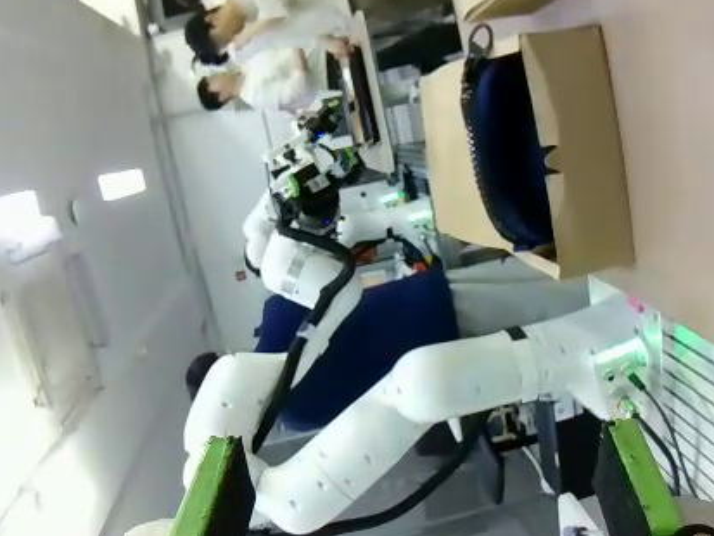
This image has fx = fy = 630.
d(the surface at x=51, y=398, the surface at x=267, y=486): 226 cm
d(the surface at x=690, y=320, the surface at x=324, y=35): 247 cm
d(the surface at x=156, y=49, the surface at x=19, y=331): 429 cm
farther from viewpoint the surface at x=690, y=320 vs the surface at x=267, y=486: the surface at x=267, y=486
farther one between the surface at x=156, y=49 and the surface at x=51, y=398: the surface at x=156, y=49
